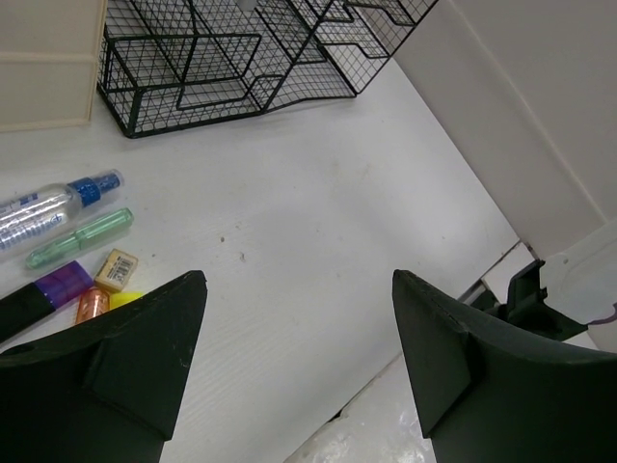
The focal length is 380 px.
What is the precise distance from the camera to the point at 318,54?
64.0 centimetres

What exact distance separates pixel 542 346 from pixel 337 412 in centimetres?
33.3

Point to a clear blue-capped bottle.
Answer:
(53, 207)

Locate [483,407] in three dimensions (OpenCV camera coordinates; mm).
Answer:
(33, 33, 72)

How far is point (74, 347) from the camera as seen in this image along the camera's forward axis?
0.075 meters

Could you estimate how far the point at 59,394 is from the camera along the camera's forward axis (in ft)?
0.211

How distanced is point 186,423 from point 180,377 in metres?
0.210

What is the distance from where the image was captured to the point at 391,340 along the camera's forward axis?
1.457 feet

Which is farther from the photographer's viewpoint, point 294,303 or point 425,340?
point 294,303

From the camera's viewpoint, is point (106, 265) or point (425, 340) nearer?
point (425, 340)

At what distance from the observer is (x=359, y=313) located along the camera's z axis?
0.438 m

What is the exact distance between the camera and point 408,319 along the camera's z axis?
0.126 meters

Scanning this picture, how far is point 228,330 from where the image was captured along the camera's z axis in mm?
348

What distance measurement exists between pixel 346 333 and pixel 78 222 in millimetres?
283

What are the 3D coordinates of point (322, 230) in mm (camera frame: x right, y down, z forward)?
(14, -8, 466)

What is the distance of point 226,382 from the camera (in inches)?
12.84

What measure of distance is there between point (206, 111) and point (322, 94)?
216mm

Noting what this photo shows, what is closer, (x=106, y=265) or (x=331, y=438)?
(x=106, y=265)
